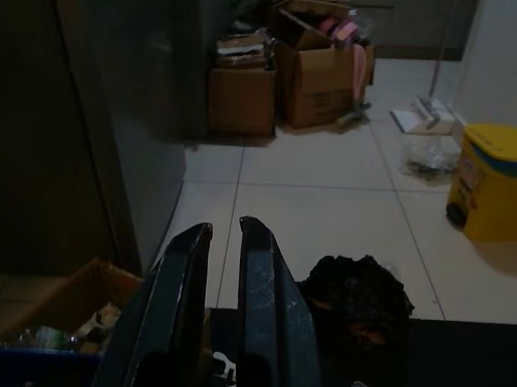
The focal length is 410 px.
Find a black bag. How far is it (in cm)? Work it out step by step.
Location: (354, 295)
Edge pixels: (311, 271), (403, 354)
Span in pixels = √((403 − 311)² + (354 − 271)²) = 124 px
Real span ≈ 27.6 cm
Depth = focal length × real span / span in pixels = 410 × 27.6 / 124 = 91.3 cm
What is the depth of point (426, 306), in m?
1.04
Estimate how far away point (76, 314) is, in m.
0.88
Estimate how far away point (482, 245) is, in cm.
124.2
